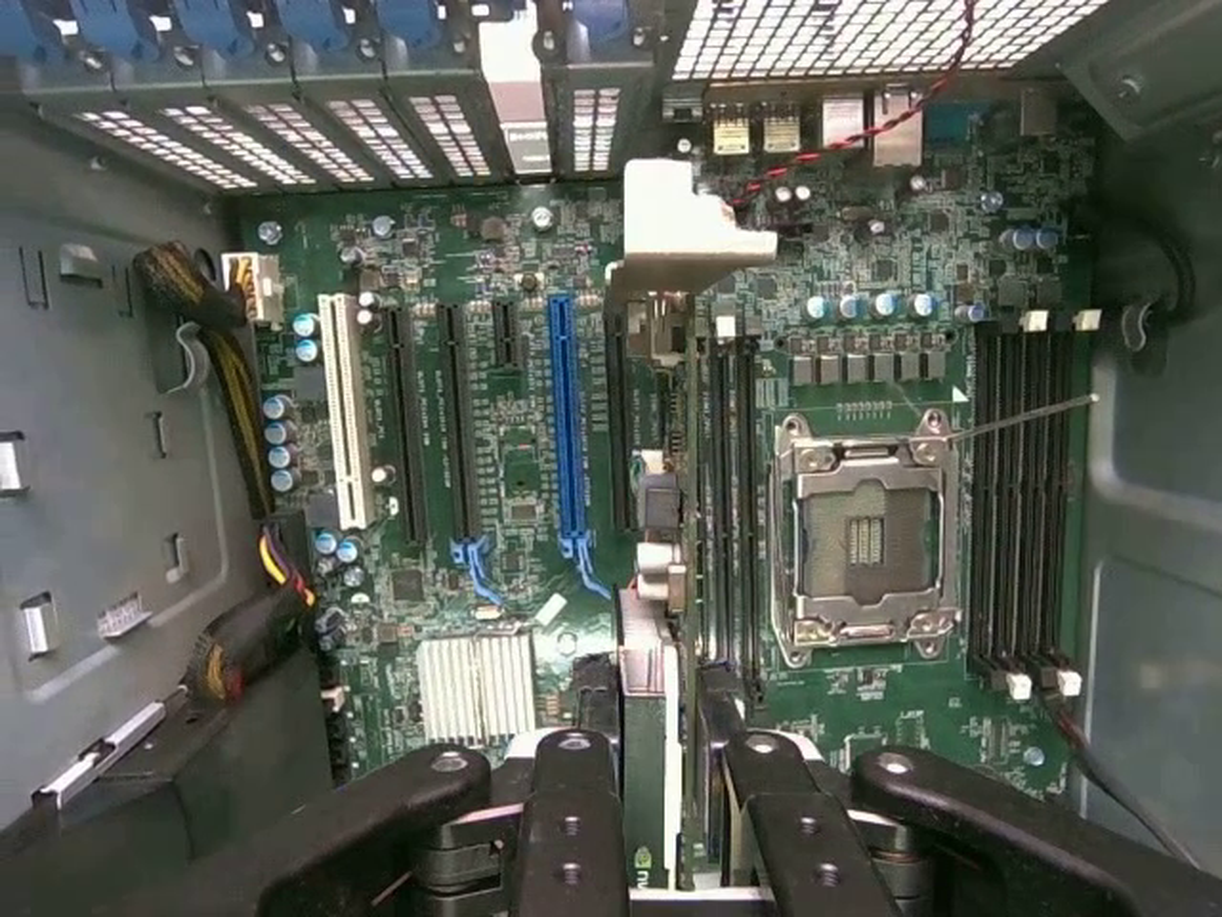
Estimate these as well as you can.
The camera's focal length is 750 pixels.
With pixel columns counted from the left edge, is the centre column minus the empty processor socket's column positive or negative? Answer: Negative
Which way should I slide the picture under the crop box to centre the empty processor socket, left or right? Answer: Left
